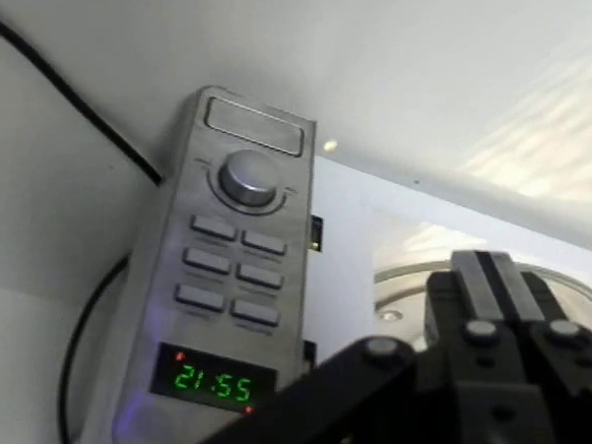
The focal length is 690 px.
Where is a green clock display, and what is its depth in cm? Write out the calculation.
Pixel: (204, 378)
Edge pixels: (208, 404), (219, 356)
Size in pixels = √((219 - 208)² + (404 - 356)²) = 49 px
Real size ≈ 2.2 cm
Depth = focal length · real size / size in pixels = 690 · 2.2 / 49 = 31.0 cm
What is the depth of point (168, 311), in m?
0.32
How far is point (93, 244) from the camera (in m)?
0.57
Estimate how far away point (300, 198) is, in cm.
39.6
